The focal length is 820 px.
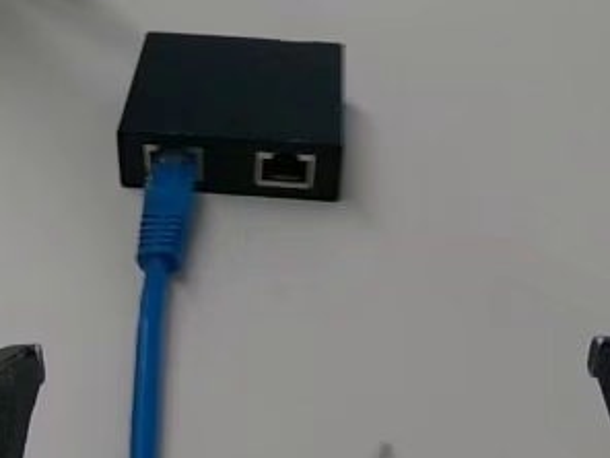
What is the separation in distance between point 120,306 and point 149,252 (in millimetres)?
14

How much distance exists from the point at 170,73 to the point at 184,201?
4.1 cm

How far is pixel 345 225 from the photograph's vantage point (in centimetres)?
20.3

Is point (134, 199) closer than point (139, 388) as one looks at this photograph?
No

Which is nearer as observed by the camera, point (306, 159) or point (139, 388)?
point (139, 388)

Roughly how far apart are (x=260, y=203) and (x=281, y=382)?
55 millimetres

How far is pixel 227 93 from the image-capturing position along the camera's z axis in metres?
0.207

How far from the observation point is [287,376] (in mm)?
169

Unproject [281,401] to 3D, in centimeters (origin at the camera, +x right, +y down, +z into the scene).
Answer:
(-0.5, 3.5, 16.4)

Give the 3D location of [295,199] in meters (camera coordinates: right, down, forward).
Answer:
(-0.003, -0.007, 0.207)

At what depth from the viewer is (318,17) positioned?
0.267 meters

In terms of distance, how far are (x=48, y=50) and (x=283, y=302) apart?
117 millimetres

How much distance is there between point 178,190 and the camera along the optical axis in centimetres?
19.1

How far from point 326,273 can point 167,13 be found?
0.117 m

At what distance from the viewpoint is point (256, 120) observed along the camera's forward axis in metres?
0.201

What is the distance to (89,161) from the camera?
0.695 feet

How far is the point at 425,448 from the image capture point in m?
0.159

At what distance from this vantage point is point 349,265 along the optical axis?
7.63 inches

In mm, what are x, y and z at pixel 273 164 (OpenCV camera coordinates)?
(-8, -16, 200)

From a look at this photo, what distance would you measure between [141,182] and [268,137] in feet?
0.114
